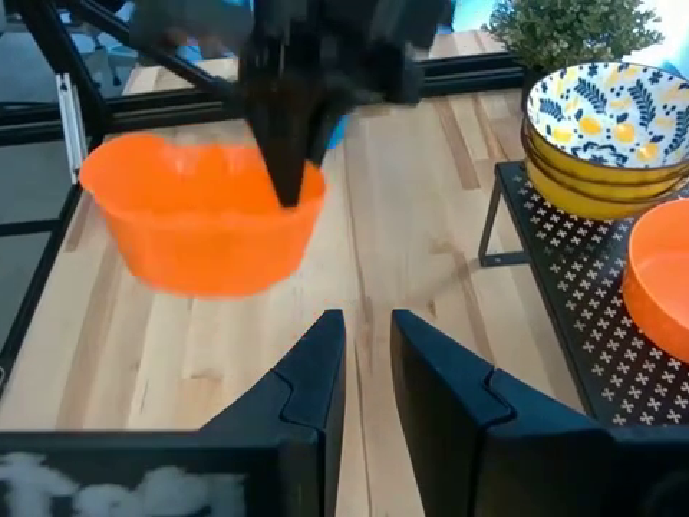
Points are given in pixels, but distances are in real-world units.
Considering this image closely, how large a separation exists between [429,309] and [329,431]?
43.3 cm

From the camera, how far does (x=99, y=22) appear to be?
58.5 centimetres

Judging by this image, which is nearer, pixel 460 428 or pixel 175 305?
pixel 460 428

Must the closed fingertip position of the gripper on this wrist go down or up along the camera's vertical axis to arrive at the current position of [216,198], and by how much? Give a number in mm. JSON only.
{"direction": "up", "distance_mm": 55}

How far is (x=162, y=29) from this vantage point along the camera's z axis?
197 mm

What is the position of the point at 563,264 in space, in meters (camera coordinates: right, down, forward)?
(0.162, 0.005, 0.348)

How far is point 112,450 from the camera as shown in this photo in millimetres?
33

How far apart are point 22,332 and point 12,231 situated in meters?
1.55

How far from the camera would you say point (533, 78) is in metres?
0.61

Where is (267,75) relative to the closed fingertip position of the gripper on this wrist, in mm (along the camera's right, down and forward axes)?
(-47, -111, 127)

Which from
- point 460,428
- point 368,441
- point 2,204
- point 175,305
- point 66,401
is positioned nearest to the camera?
point 460,428

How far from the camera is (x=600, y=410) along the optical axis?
11.11 inches

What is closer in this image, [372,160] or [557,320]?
[557,320]

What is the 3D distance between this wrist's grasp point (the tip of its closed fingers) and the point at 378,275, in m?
0.41

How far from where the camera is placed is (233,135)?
690 millimetres

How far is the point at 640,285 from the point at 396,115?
18.77 inches

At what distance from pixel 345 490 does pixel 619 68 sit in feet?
1.30

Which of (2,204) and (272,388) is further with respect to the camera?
(2,204)

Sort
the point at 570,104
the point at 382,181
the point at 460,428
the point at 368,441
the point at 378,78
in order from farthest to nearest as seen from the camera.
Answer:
the point at 382,181
the point at 368,441
the point at 570,104
the point at 378,78
the point at 460,428

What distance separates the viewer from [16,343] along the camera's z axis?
494 mm

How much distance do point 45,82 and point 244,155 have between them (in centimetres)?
275.7

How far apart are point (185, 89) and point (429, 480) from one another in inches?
30.46

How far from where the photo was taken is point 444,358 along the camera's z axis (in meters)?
0.08

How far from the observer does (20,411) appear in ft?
1.47

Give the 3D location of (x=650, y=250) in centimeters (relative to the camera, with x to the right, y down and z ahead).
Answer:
(21.0, -0.5, 32.3)

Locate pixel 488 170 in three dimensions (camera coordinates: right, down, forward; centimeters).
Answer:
(18.6, -11.4, 60.7)

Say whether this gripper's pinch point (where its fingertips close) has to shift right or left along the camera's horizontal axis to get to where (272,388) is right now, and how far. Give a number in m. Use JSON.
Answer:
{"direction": "left", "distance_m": 0.018}
